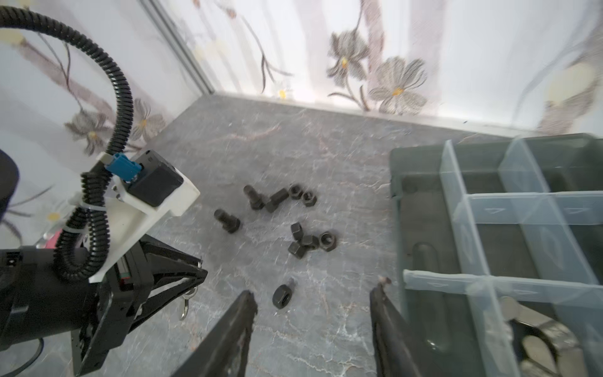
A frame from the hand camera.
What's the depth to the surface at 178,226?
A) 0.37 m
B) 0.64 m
A
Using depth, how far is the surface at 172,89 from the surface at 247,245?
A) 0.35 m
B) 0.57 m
B
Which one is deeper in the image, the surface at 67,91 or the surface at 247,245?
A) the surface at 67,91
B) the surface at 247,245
A
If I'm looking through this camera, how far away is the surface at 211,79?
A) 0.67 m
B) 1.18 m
A
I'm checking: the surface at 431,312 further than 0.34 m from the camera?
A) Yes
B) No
B
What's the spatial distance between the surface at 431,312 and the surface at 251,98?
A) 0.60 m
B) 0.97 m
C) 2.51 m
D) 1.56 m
A
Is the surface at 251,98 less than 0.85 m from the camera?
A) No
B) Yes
B
